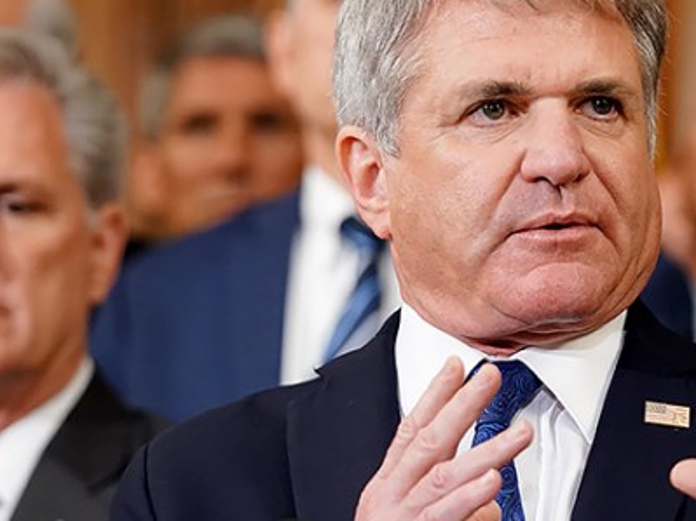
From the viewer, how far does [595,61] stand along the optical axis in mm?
5196

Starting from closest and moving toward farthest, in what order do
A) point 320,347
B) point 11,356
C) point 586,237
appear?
point 586,237
point 11,356
point 320,347

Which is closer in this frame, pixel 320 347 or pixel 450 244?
pixel 450 244

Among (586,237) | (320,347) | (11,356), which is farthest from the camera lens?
(320,347)

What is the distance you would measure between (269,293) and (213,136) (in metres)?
2.59

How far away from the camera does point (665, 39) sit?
218 inches

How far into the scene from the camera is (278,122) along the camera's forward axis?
38.8 ft

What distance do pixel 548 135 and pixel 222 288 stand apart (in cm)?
396

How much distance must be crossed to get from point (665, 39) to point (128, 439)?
1.95 m

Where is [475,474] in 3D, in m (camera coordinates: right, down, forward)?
(0.12, 0.20, 4.51)

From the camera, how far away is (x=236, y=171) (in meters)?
11.6

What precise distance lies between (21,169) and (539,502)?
2449 mm

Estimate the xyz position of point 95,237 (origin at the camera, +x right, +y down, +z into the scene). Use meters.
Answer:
(-0.40, -0.04, 7.80)

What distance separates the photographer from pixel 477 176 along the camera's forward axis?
5.23 m

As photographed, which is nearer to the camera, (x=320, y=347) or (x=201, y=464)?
(x=201, y=464)

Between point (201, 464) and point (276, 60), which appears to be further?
point (276, 60)

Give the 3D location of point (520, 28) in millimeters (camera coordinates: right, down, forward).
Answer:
(183, -246, 5153)

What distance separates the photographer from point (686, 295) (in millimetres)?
9405

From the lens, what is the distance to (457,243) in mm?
5269

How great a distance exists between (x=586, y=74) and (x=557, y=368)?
342mm

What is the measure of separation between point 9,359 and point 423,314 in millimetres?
2003

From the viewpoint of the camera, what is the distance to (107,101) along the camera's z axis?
7913 millimetres

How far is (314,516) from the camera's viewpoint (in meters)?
5.17
